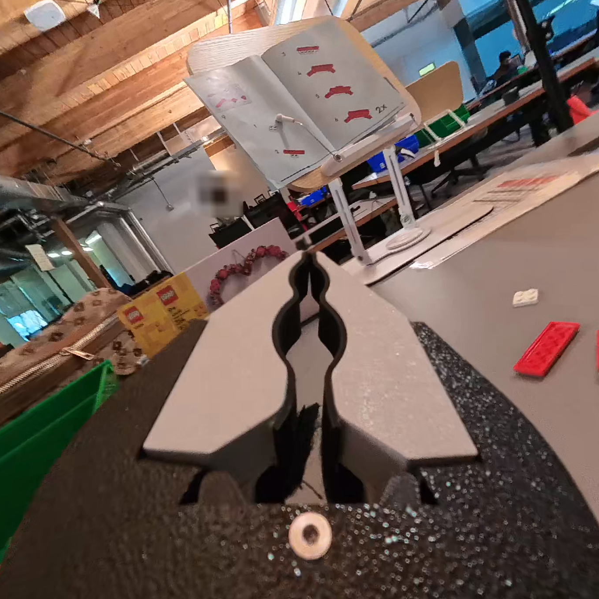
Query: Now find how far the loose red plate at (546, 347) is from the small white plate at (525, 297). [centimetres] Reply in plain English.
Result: roughly 7.2 centimeters
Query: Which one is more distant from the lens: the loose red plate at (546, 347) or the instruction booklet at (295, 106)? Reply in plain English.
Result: It would be the instruction booklet.
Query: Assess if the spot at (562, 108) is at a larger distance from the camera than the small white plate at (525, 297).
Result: Yes.
